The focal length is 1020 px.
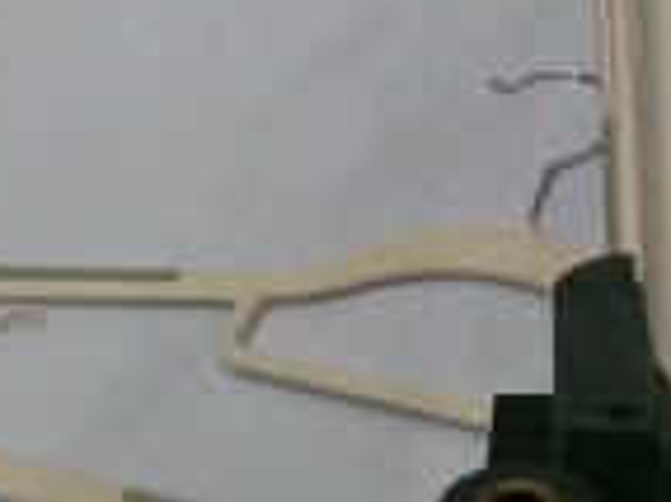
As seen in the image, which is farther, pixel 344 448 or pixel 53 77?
pixel 53 77

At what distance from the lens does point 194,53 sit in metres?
0.419

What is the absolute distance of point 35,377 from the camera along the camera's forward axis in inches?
13.08

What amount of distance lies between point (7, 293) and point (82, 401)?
5.3cm

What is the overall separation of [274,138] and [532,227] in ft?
0.346

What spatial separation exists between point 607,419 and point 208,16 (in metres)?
0.379

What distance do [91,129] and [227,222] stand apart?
0.251 feet

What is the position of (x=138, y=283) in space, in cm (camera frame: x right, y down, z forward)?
(-6.0, 1.1, 34.5)

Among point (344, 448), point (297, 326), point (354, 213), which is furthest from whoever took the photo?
point (354, 213)

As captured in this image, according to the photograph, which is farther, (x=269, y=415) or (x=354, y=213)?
(x=354, y=213)

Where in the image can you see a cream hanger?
[668,2]

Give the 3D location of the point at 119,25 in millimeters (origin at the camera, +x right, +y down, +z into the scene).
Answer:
(-83, -90, 439)

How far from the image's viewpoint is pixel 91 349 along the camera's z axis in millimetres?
335

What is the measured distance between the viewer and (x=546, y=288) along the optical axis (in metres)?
0.309

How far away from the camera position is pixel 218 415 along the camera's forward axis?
30.9 centimetres

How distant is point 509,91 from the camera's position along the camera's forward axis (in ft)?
1.224

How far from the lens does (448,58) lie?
0.391 m

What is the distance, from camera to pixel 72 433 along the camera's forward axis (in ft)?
1.036
